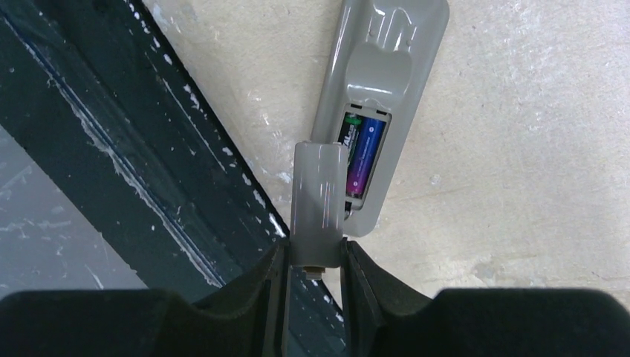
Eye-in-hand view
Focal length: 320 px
Of the remote control at pixel [386, 67] and the black rail at pixel [111, 149], the lower depth value goes to the remote control.
Of the surface at [142, 44] and the surface at [282, 252], the lower depth value goes to the surface at [282, 252].
The surface at [70, 125] is at a depth of one hundred eighty-two millimetres.
distance from the remote control at pixel [386, 67] to the black rail at pixel [111, 149] is roughly one hundred sixty-two millimetres
The surface at [532, 94] sits one hundred seventy millimetres from the camera.
Relative to the camera, the surface at [301, 95] sits at a depth of one hundred seventy-seven millimetres.
Seen from the camera, the surface at [256, 158] lies at a depth of one hundred ninety-four millimetres.
